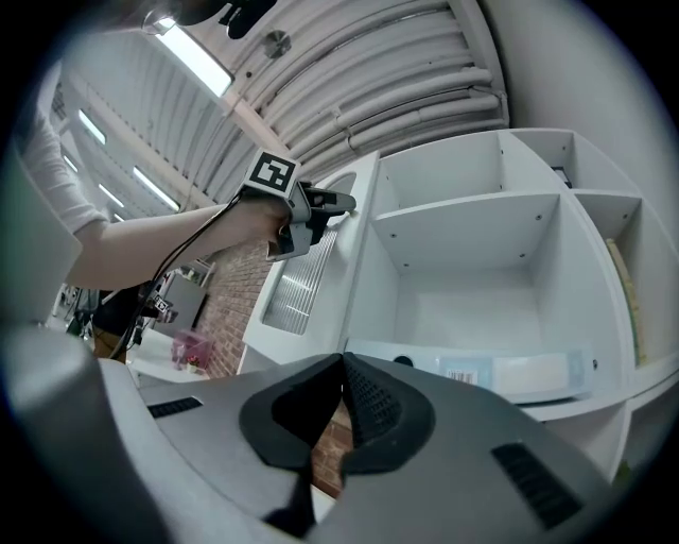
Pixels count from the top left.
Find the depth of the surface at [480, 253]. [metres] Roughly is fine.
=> 0.33
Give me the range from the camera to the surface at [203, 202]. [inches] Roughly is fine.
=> 94
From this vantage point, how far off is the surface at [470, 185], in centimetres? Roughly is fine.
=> 45
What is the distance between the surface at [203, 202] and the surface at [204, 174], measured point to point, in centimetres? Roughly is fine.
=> 63
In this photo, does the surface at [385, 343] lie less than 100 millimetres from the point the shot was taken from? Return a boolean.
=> False
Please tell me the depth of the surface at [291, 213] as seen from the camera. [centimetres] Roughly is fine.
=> 23
